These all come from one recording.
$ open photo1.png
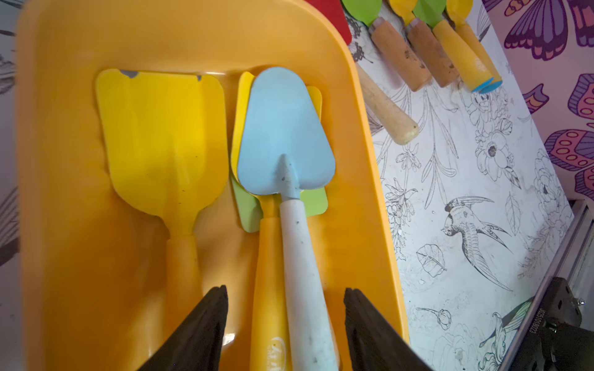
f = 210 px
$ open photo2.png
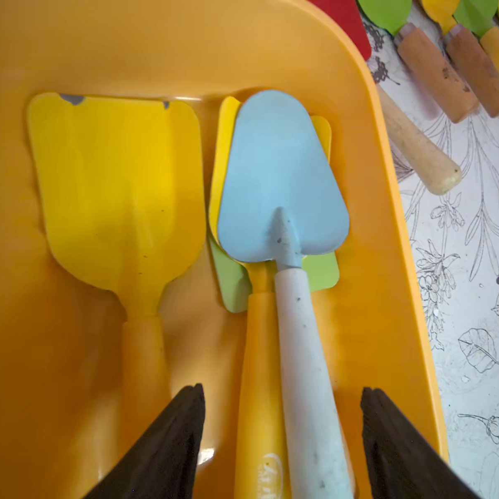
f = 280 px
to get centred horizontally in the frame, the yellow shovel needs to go right.
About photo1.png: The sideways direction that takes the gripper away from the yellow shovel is right.
